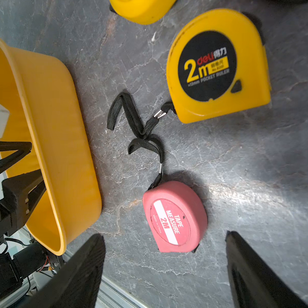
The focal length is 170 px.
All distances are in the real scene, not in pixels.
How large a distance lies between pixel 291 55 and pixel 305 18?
16 mm

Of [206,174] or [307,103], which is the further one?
[206,174]

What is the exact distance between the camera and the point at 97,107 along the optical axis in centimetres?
21.2

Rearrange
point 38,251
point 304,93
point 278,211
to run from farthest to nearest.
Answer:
point 38,251
point 278,211
point 304,93

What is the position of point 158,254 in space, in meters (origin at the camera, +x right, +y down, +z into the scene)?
(0.005, 0.113, 0.212)

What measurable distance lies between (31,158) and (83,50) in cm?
20.8

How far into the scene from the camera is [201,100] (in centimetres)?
10.4

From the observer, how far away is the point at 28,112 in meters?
0.18

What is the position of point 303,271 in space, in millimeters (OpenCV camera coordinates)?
(104, 77, 117)

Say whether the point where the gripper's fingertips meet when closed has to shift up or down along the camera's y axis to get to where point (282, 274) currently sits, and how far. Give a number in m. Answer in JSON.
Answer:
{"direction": "down", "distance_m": 0.036}

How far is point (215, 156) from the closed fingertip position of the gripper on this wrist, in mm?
74

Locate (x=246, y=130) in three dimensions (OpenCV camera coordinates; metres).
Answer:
(0.065, -0.015, 0.116)

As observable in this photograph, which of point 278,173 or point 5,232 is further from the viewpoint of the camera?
point 5,232

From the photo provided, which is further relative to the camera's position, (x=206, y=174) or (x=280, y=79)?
(x=206, y=174)

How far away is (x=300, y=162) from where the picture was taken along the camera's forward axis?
102 millimetres

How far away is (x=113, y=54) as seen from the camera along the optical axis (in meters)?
0.17

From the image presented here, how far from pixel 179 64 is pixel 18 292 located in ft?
2.09

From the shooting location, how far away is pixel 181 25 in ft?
0.41

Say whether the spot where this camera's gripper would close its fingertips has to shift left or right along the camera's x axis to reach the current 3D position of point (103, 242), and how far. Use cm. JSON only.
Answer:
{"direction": "left", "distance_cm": 3.6}

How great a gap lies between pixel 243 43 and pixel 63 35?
22.4 centimetres

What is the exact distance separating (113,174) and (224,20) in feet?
0.62

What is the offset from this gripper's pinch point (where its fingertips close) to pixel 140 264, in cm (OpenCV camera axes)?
(-2.3, 9.1, 14.3)

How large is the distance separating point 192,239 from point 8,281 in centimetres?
49.3

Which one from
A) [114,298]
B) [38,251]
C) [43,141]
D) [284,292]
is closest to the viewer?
[284,292]

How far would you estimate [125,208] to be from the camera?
0.752ft

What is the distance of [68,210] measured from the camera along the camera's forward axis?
8.10 inches

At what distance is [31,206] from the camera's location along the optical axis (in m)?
0.23
